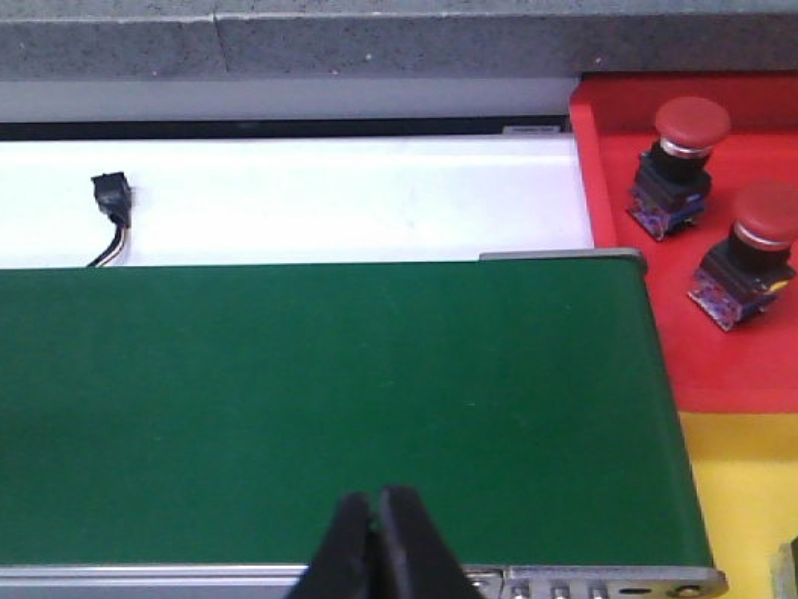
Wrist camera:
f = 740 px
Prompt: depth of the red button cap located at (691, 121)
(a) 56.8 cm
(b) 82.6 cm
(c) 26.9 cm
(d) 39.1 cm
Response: d

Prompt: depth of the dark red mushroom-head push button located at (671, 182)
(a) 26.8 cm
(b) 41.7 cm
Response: b

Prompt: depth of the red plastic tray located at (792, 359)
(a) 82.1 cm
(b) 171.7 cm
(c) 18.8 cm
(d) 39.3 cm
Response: d

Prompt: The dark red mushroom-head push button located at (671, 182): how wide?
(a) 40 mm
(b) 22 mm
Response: a

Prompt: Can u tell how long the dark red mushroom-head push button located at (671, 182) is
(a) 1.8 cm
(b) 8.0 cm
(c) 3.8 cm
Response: b

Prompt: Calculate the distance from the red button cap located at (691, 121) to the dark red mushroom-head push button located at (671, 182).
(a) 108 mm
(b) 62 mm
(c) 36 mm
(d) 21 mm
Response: c

